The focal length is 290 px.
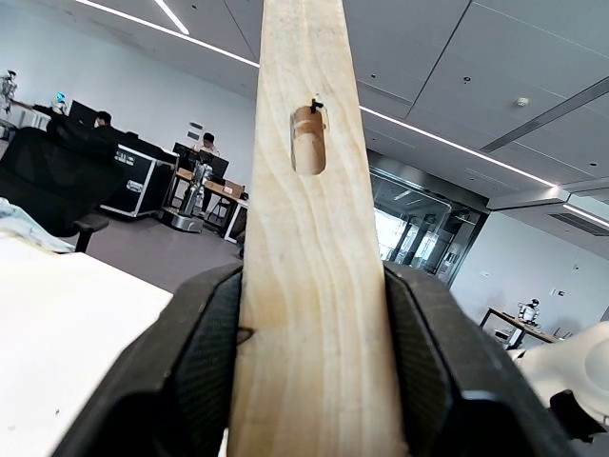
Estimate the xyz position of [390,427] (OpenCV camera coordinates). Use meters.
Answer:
(0.019, 0.041, 0.067)

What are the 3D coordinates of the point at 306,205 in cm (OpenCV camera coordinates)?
(-0.1, -1.4, 9.0)

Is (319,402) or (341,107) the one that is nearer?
(319,402)

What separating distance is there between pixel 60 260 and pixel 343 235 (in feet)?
2.42

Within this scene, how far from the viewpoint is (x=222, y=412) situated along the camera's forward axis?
0.224ft

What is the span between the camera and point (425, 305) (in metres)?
0.06

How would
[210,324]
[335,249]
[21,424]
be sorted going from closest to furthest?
[210,324] → [335,249] → [21,424]

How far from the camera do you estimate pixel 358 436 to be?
6.6cm

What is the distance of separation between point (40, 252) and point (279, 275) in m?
0.76

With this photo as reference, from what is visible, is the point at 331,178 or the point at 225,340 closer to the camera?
the point at 225,340

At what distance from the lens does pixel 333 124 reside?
0.10 m

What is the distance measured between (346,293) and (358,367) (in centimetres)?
1.9

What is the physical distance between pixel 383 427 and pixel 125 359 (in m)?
0.06

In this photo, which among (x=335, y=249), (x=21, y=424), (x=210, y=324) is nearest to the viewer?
(x=210, y=324)

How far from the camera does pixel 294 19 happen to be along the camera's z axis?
0.400 feet

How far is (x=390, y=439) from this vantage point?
0.07 m

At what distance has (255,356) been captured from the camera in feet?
0.24

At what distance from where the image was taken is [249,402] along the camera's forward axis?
68 mm

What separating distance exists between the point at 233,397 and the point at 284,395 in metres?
0.01

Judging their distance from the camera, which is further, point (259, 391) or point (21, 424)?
point (21, 424)

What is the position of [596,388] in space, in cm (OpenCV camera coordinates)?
(21.5, 10.5, 21.2)

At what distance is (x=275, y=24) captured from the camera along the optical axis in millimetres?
120
